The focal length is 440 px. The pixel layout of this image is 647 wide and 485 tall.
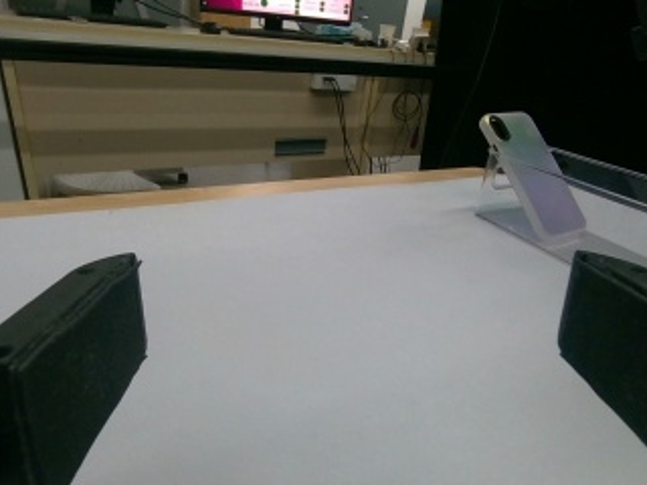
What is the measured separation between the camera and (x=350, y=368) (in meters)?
0.245

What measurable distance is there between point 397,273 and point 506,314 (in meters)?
0.083

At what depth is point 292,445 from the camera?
0.195 metres

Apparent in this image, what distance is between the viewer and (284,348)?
25.4 cm

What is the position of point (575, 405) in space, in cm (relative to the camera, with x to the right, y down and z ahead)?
(13.4, 8.7, 23.9)

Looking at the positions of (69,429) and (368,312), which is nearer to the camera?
(69,429)

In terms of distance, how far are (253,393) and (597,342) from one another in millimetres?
168

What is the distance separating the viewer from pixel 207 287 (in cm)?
30.2

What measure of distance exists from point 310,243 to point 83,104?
1.145 meters

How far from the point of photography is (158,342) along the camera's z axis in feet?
0.804

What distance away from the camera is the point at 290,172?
66.36 inches

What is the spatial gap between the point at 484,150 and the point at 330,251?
4.054 ft

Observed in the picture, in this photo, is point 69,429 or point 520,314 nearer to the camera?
point 69,429

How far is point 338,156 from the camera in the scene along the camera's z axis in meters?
1.715

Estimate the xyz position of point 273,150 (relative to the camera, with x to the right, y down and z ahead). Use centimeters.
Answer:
(-18.0, -33.2, 157.7)

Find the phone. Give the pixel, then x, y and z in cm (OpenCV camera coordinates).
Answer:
[530, 176], at (20.5, -6.5, 44.3)

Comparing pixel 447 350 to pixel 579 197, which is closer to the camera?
pixel 447 350

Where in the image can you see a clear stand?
[522, 219]

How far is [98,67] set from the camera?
3.914ft
